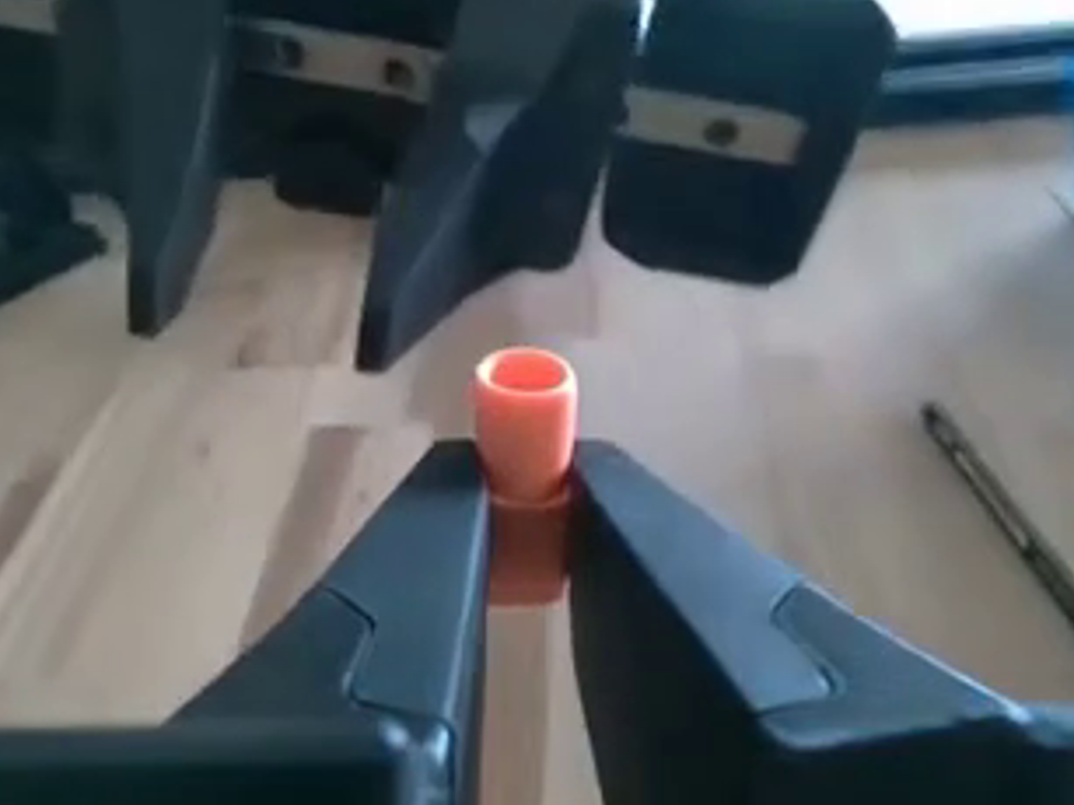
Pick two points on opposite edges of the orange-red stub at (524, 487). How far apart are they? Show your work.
True size: about 2.3 cm
Edges: (524, 348), (524, 603)
Size in pixels = 603 - 348 = 255 px
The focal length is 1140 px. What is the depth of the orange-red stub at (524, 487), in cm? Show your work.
Depth = focal length * true size / size in pixels = 1140 * 2.3 / 255 = 10.3 cm
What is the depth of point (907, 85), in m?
0.532
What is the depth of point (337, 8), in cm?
21.6
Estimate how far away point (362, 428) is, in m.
0.390
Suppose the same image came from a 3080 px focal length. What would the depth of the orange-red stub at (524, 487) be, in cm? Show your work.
Depth = focal length * true size / size in pixels = 3080 * 2.3 / 255 = 27.8 cm
